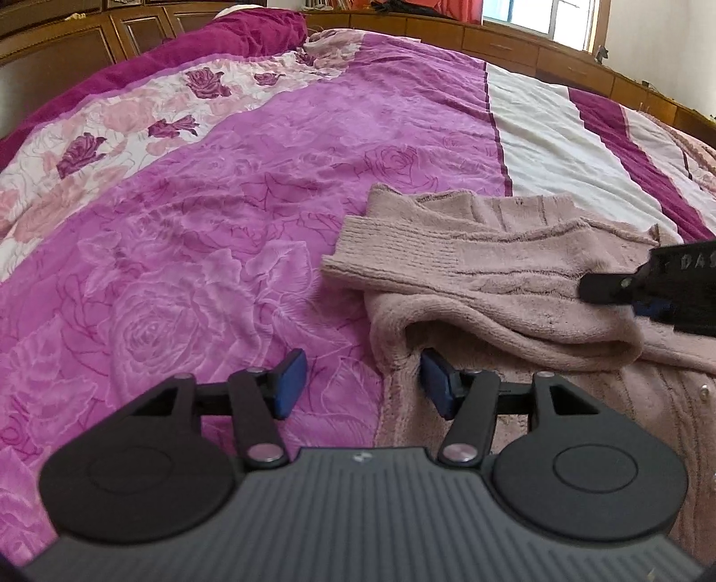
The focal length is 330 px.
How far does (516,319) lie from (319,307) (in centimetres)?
10.7

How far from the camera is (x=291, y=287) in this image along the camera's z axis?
192 mm

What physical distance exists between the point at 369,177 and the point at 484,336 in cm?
21.2

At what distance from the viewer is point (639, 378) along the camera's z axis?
5.83 inches

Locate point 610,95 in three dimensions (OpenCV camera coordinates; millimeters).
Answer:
(1764, -1279, 1611)

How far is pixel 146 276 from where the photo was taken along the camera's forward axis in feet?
0.648

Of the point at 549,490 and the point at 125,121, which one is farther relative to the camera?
the point at 125,121

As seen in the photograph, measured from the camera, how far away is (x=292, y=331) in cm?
16.6

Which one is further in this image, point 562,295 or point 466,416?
point 562,295

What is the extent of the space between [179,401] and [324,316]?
108 millimetres

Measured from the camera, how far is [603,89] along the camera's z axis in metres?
1.614

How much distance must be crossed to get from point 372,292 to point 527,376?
9.5 cm

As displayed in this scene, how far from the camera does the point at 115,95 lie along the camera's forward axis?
1.354 feet

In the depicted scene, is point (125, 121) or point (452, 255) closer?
point (452, 255)

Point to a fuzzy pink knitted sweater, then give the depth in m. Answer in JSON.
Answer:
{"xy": [492, 268], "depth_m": 0.198}

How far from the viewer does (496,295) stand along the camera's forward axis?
0.179m

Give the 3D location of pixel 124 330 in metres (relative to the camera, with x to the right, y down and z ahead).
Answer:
(-0.144, 0.033, 0.161)

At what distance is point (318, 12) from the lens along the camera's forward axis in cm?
181.2

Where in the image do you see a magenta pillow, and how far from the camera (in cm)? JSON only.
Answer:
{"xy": [259, 32], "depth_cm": 81.4}

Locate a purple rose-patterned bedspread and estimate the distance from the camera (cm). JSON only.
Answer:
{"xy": [223, 223], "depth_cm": 24.5}

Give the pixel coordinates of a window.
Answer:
(542,17)
